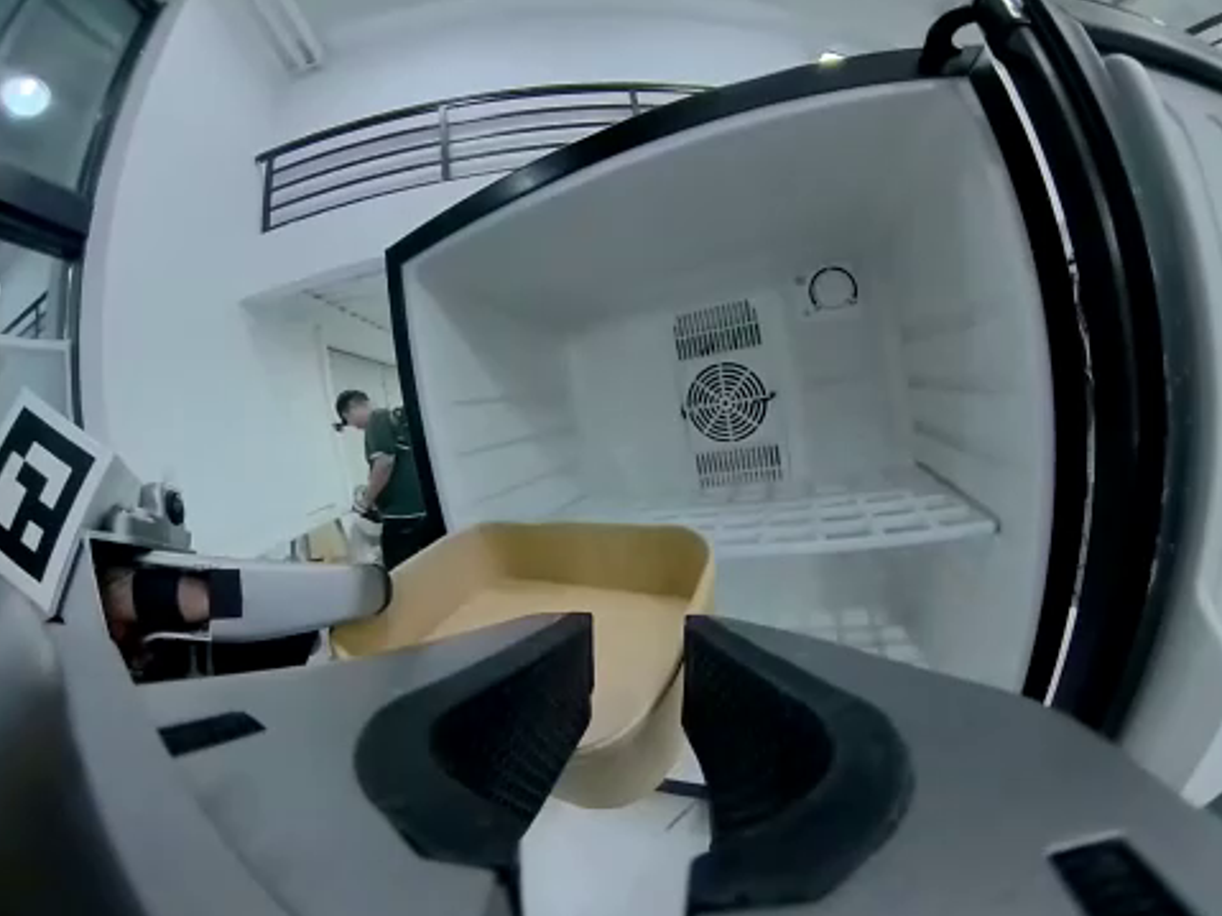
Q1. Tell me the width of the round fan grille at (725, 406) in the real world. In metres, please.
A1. Best guess: 0.080 metres.

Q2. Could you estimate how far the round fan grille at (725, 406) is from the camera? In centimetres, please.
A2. Its depth is about 38.2 centimetres.

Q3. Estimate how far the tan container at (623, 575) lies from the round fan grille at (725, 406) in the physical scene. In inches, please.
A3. 9.6 inches

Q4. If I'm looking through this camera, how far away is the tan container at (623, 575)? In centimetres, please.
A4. It's 18.1 centimetres away.

